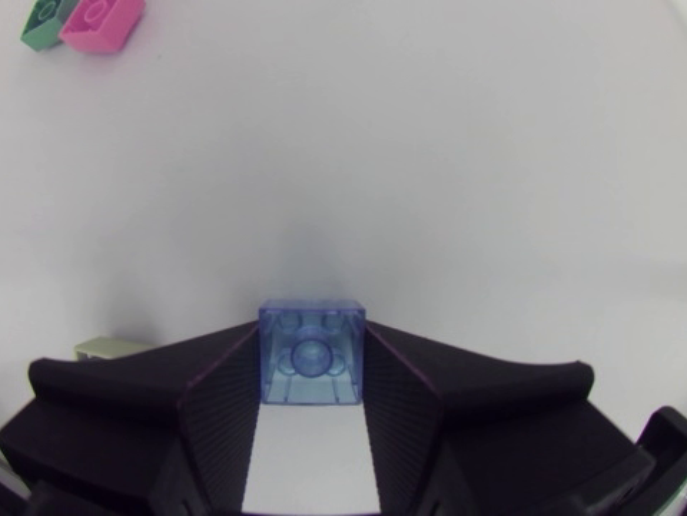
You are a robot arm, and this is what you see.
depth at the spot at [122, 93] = 10.5 cm
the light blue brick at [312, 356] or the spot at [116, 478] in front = The spot at [116, 478]
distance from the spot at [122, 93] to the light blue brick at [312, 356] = 13.4 cm
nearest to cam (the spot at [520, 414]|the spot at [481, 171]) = The spot at [520, 414]
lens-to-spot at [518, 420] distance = 4.2 cm
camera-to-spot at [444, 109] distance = 11.9 cm
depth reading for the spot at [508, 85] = 12.2 cm
